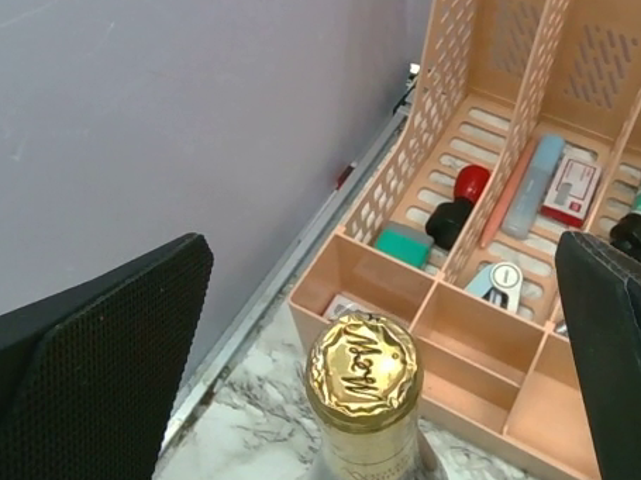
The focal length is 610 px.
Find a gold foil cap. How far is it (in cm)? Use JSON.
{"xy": [362, 358], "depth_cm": 14.7}
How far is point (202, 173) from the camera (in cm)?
40.4
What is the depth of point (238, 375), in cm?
46.5
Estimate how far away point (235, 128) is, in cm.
42.3
